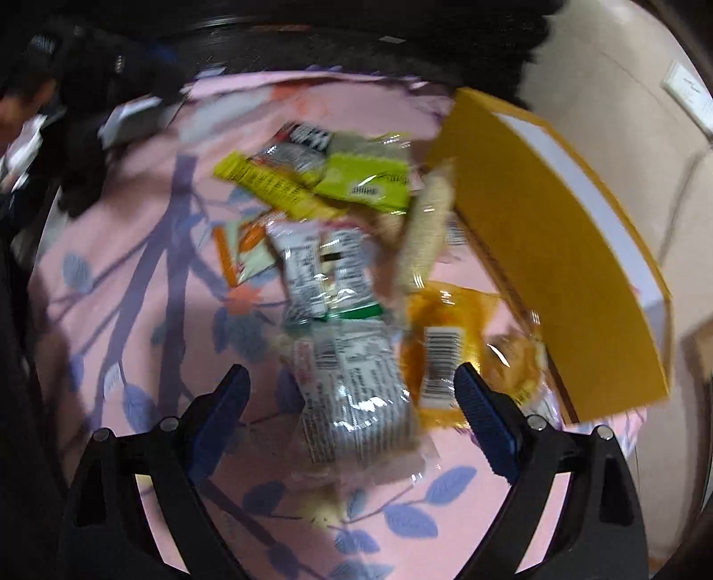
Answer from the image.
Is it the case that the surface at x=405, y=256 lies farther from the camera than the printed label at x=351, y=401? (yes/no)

yes

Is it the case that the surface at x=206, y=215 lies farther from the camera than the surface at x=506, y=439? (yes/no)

yes

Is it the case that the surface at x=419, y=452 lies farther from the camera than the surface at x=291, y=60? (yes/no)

no

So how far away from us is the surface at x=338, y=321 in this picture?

It's roughly 17.2 centimeters from the lens.

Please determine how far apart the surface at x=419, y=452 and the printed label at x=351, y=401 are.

roughly 4.3 centimeters

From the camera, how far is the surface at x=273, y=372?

About 16.1 centimeters from the camera.

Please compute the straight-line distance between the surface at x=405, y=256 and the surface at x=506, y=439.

About 12.5 centimeters apart.

